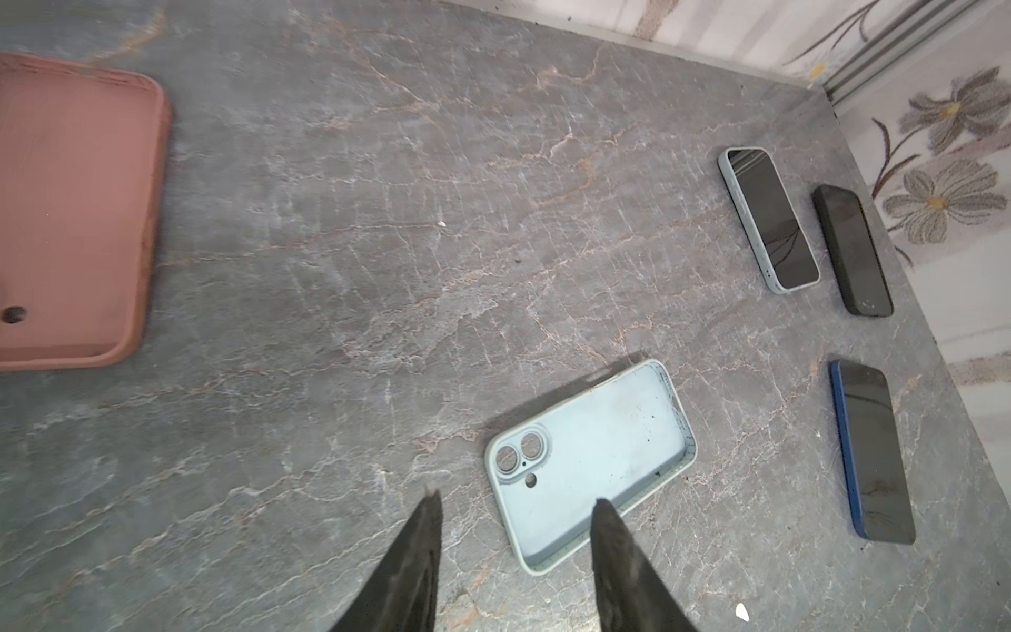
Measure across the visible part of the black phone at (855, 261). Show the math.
Real span: about 15.0 cm
Edges: (832, 186), (872, 316)
Span in the image = sqrt((872 - 832)^2 + (316 - 186)^2) = 136 px
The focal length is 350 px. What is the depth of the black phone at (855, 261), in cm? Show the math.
Distance from the camera = focal length * real span / span in the image = 350 * 15.0 / 136 = 38.6 cm
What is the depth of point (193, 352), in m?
0.176
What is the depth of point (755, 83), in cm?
45.2
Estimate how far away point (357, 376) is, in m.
0.199
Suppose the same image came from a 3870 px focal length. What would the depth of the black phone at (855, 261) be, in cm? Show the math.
Distance from the camera = focal length * real span / span in the image = 3870 * 15.0 / 136 = 426.8 cm
